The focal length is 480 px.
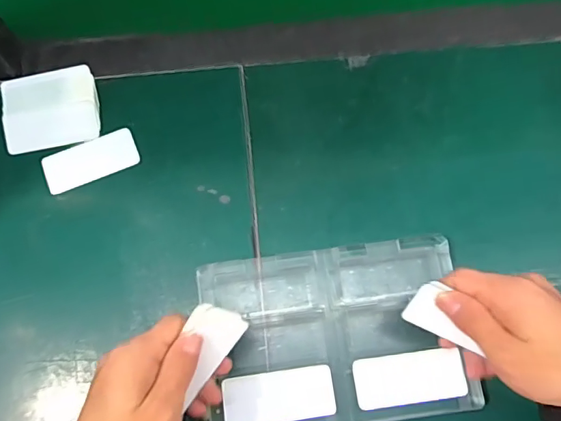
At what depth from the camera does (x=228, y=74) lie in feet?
1.513

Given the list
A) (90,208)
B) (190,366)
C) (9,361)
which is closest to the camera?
(190,366)

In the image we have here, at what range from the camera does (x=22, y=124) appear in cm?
44.2

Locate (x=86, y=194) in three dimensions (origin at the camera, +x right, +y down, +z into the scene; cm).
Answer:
(-17.2, -1.4, 42.6)

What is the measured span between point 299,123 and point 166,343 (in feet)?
0.767

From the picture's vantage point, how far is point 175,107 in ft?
1.489

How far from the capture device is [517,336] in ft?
0.928

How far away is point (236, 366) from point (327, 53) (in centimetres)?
29.9

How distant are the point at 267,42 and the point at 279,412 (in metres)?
0.331

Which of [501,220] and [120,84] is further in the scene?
[120,84]

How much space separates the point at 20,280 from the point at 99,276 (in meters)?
0.065

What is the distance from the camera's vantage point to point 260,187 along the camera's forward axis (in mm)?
423

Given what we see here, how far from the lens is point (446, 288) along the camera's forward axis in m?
0.318

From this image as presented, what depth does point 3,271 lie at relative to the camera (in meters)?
0.404

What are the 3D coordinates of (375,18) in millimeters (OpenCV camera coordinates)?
(93, -188, 474)

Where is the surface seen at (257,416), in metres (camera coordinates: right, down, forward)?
(-0.017, 0.152, 0.351)

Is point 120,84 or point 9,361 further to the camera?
point 120,84

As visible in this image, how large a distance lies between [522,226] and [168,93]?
0.341 metres

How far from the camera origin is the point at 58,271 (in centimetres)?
40.6

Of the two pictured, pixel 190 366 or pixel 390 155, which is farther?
pixel 390 155

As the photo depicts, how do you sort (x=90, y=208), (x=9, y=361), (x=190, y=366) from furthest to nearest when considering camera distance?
(x=90, y=208) > (x=9, y=361) > (x=190, y=366)

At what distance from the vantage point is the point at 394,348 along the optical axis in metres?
0.375

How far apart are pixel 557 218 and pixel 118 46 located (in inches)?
16.92
